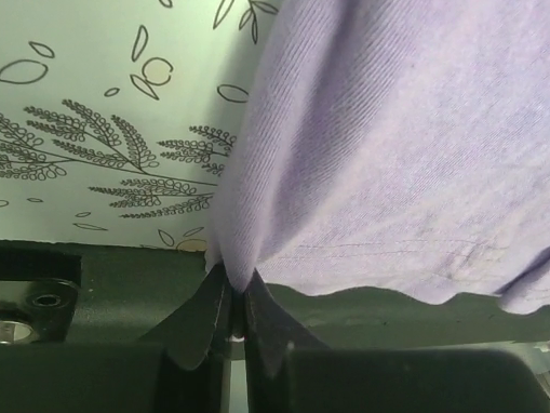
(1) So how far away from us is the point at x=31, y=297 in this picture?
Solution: around 5.1 inches
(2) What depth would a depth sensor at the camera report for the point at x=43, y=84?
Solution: around 2.9 inches
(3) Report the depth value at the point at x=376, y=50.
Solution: around 3.4 inches
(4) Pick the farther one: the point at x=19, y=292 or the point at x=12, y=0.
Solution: the point at x=19, y=292
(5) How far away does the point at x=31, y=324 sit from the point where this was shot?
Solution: around 5.7 inches
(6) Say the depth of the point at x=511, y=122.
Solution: around 4.7 inches
